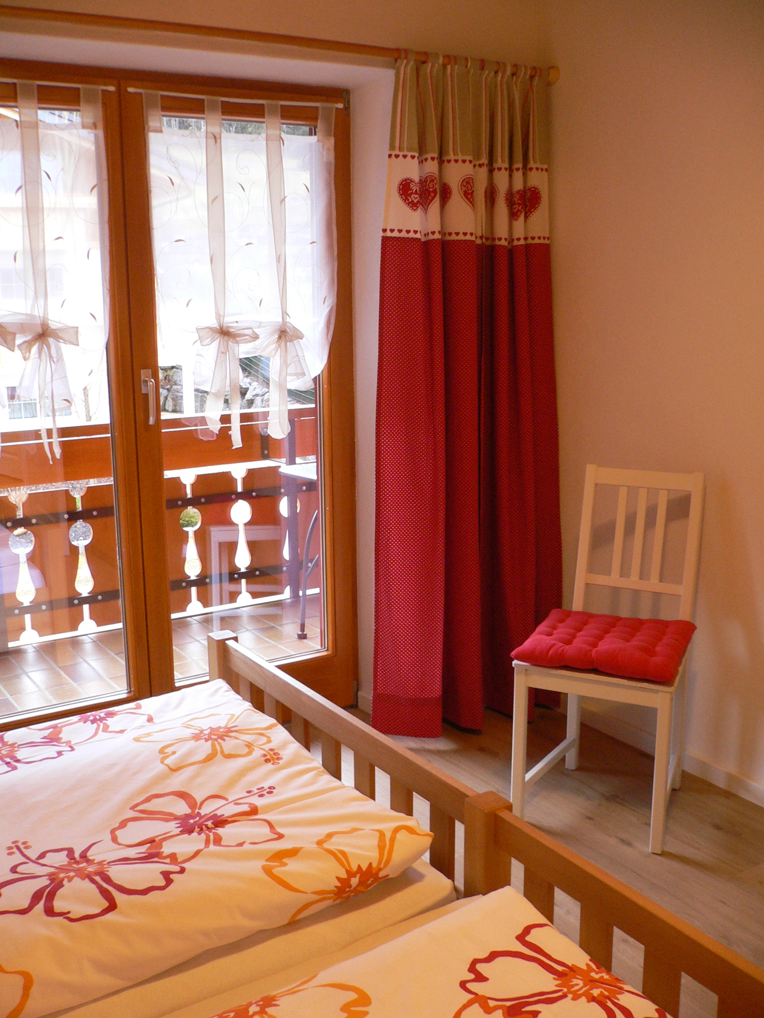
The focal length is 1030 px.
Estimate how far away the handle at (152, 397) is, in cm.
286.8
